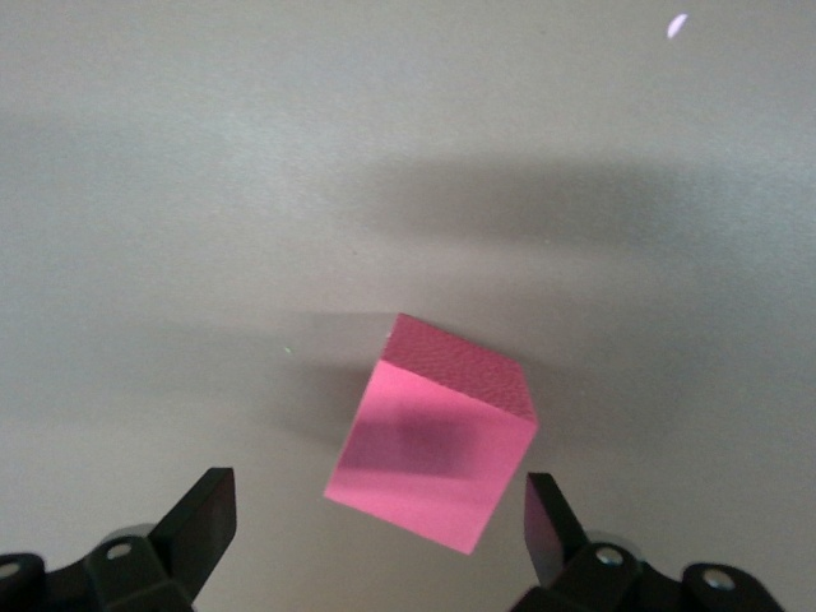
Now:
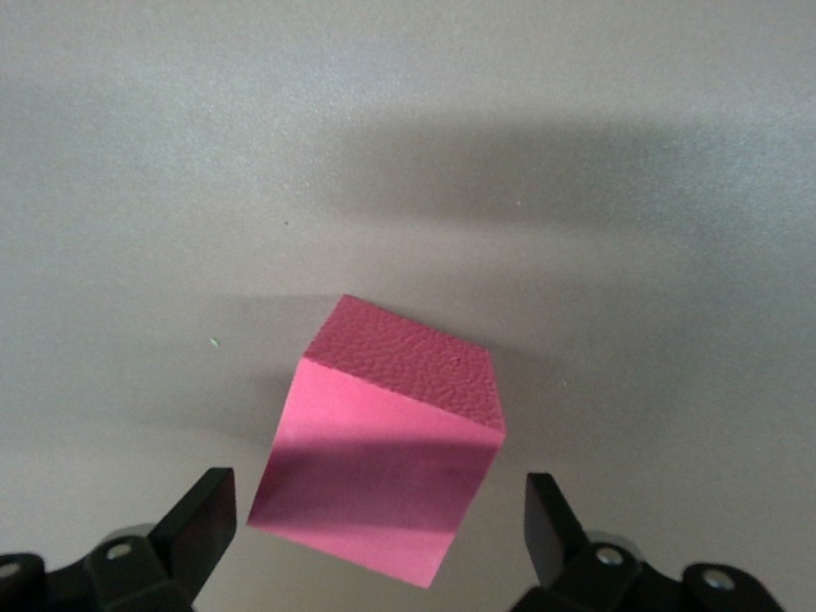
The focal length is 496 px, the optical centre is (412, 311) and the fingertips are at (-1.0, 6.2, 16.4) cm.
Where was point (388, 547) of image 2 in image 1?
[438, 518]
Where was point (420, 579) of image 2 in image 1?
[463, 546]
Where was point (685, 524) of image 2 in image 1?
[687, 523]
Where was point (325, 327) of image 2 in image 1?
[391, 337]
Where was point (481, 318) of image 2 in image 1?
[513, 335]
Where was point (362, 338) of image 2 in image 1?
[420, 348]
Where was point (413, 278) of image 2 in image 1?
[458, 301]
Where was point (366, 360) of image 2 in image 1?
[426, 364]
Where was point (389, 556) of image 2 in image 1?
[438, 525]
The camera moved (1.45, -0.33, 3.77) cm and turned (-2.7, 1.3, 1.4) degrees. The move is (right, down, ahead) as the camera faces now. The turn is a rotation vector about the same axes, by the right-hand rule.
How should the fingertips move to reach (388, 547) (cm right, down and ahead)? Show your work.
In image 1: (438, 518)
Lens distortion: small
Corrected for the turn = (438, 518) rotated by (2.7, -1.3, -1.4) degrees = (431, 490)
Parallax in y = 490 - 547 = -57 px
Pixels from centre = 490 - 311 = 179 px
Depth = (focal length * move down - pixels from centre * move ahead) / parallax = (496 * (-0.33) - 179 * 3.77) / (-57) = (-163.68 - 674.83) / (-57) = -838.51 / (-57) = 14.7 cm
Right of the camera = (x - centre x) * depth / focal length = (388 - 412) * 14.7 / 496 = -0.7 cm
Down from the camera = (y - centre y) * depth / focal length = (547 - 311) * 14.7 / 496 = 7.0 cm
From the fingertips = (right, down, depth) - fingertips = (-0.7, 7.0, 14.7) - (-1.0, 6.2, 16.4) = (0.3, 0.8, -1.7) cm
Is that point where the fingertips would close? yes
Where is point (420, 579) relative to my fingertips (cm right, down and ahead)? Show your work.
In image 1: (463, 546)
Lens distortion: small
Corrected for the turn = (463, 546) rotated by (2.7, -1.3, -1.4) degrees = (456, 516)
Parallax in y = 516 - 579 = -63 px
Pixels from centre = 516 - 311 = 205 px
Depth = (focal length * move down - pixels from centre * move ahead) / parallax = (496 * (-0.33) - 205 * 3.77) / (-63) = (-163.68 - 772.85) / (-63) = -936.53 / (-63) = 14.9 cm
Right of the camera = (x - centre x) * depth / focal length = (420 - 412) * 14.9 / 496 = 0.2 cm
Down from the camera = (y - centre y) * depth / focal length = (579 - 311) * 14.9 / 496 = 8.1 cm
From the fingertips = (right, down, depth) - fingertips = (0.2, 8.1, 14.9) - (-1.0, 6.2, 16.4) = (1.2, 1.9, -1.5) cm
Is that point where the fingertips would close? maybe
